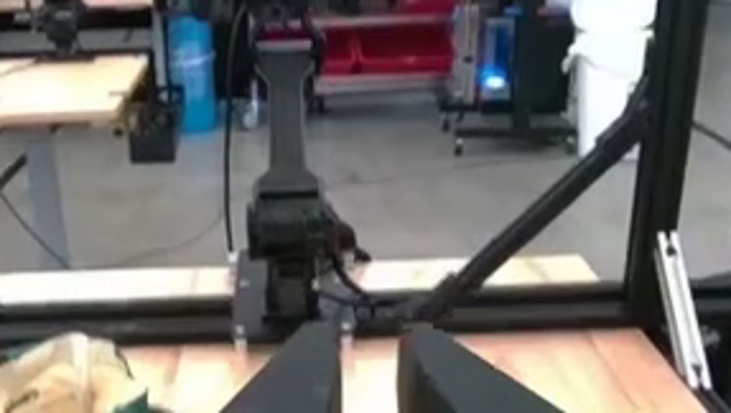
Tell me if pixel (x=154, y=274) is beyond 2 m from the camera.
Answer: no
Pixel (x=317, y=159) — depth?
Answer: about 4.2 m
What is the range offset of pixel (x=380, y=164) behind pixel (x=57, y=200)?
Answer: about 1.7 m
